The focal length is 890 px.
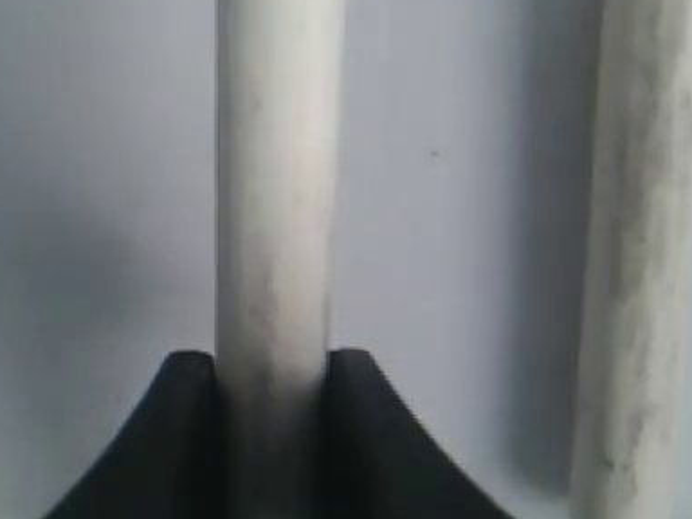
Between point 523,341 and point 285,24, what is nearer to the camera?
point 285,24

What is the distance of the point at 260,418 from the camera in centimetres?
10.1

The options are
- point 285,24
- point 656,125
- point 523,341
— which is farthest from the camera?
point 523,341

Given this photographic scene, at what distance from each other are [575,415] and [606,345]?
16 mm

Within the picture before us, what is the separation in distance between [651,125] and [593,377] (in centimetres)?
4.2

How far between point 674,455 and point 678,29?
0.229 ft

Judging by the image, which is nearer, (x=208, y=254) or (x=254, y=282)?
(x=254, y=282)

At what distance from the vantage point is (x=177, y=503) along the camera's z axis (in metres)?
0.082

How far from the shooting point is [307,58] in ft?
0.289

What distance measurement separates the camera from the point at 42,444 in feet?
0.557

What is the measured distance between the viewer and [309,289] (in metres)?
0.097

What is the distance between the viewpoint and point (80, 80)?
0.146 meters

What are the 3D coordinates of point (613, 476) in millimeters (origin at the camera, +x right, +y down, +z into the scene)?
(43, 34, 153)

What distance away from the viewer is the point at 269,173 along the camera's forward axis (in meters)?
0.092

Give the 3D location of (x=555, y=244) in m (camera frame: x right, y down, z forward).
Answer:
(0.033, -0.003, 0.145)

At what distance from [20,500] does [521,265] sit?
4.06 inches

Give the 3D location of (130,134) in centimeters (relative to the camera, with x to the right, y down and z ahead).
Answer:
(-3.7, -2.1, 14.8)

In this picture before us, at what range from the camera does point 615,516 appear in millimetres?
156

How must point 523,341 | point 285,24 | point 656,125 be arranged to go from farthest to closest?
point 523,341
point 656,125
point 285,24

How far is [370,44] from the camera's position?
13.7cm

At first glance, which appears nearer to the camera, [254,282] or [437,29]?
[254,282]

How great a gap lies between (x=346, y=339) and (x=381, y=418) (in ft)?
0.187
